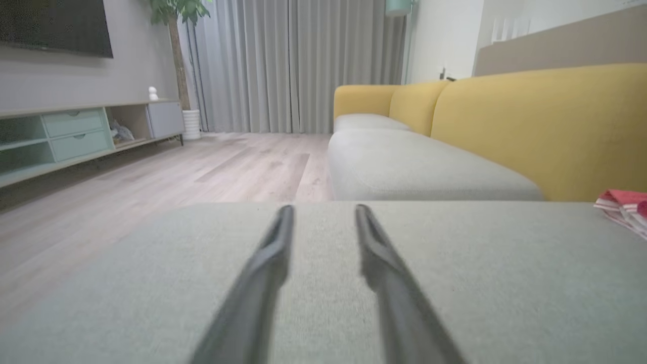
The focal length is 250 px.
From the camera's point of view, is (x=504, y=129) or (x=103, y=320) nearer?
(x=103, y=320)

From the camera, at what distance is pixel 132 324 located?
8.39 inches

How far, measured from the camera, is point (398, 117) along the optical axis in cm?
237.7

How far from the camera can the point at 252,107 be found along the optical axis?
3632 mm

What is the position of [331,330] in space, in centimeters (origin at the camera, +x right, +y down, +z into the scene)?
(0.8, 11.7, 20.7)

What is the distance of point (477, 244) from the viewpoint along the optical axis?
0.318m

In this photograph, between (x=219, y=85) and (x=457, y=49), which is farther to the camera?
(x=219, y=85)

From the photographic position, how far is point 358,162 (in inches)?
33.75

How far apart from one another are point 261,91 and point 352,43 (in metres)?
1.413

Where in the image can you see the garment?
(624,210)

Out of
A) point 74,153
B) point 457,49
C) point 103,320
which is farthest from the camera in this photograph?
point 457,49

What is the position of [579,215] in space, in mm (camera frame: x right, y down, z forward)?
(447, 41, 410)

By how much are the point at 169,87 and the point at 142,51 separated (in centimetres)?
48.8

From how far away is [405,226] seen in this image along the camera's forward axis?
36.6 centimetres

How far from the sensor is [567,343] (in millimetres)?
191

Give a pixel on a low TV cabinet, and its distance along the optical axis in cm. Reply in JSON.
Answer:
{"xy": [76, 136], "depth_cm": 155.9}

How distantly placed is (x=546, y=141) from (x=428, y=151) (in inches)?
13.68

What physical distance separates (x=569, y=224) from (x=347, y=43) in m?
3.572

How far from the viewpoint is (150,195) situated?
1.428 meters
